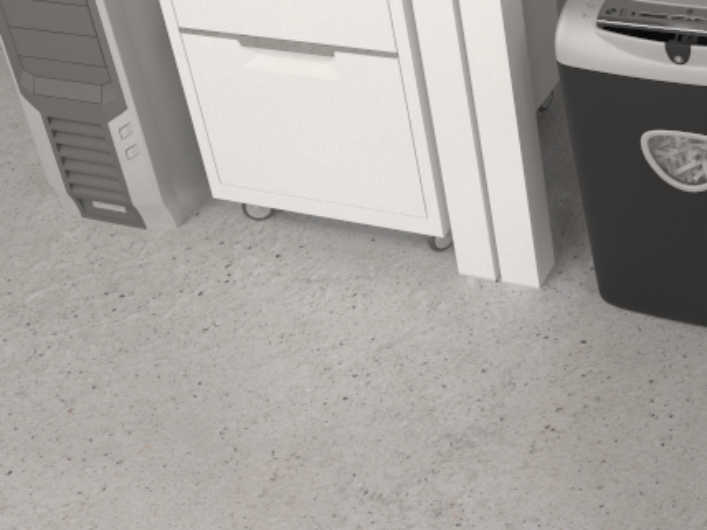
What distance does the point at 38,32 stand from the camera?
214 centimetres

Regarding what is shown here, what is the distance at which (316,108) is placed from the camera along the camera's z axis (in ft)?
6.59

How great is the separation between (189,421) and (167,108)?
1.71 feet

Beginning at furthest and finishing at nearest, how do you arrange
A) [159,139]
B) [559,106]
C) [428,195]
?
[559,106], [159,139], [428,195]

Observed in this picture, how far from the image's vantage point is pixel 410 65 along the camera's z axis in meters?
1.88

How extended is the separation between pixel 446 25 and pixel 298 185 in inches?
16.2

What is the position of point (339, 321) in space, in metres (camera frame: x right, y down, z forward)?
(-0.02, 0.08, 2.04)

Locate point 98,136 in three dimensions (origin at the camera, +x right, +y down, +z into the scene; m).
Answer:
(-0.37, -0.19, 2.20)

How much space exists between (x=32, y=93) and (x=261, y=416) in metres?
0.65

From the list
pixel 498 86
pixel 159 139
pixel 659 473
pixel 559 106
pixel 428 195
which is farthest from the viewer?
pixel 559 106

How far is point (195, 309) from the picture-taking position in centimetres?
212

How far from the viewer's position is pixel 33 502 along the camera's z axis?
6.14ft

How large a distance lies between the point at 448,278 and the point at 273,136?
319mm

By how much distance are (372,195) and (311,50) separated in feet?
0.77

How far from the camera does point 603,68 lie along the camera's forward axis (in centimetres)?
169

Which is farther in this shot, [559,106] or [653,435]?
[559,106]

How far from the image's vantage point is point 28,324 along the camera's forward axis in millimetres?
2162

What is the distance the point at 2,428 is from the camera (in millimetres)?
1992

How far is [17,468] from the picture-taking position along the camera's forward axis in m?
1.93

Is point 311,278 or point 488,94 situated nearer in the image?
point 488,94

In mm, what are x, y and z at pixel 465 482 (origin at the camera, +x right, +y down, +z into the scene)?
(133, 255, 1756)

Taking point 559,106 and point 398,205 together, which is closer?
point 398,205

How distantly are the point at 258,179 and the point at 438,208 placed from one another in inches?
11.6
